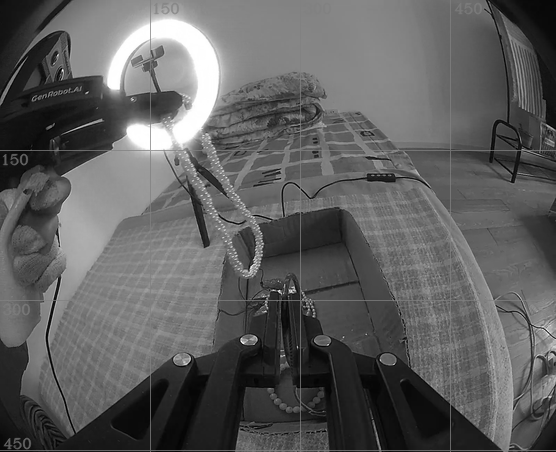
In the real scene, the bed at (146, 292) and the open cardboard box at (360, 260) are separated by 38.8cm, point to point.
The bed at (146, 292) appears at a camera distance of 35.8cm.
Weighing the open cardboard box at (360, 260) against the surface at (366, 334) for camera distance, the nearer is the surface at (366, 334).
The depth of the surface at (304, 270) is 30.0cm.
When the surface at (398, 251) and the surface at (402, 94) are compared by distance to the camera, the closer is the surface at (398, 251).
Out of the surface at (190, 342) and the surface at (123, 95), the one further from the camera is the surface at (190, 342).
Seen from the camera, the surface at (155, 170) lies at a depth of 83.7cm.
